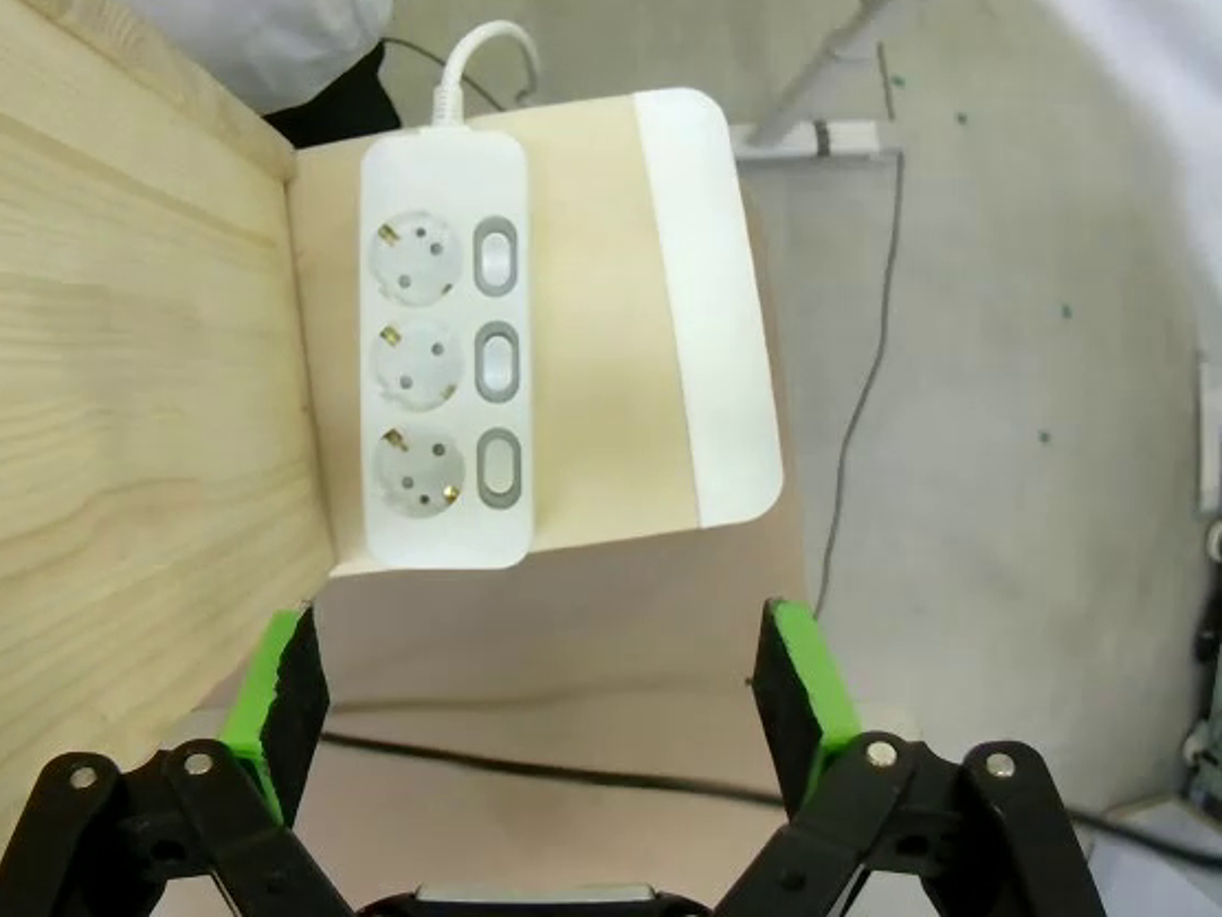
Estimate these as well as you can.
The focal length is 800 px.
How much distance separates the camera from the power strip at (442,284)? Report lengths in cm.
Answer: 31.2
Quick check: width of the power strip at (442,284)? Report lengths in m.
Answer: 0.068
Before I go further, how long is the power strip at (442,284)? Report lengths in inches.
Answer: 7.0
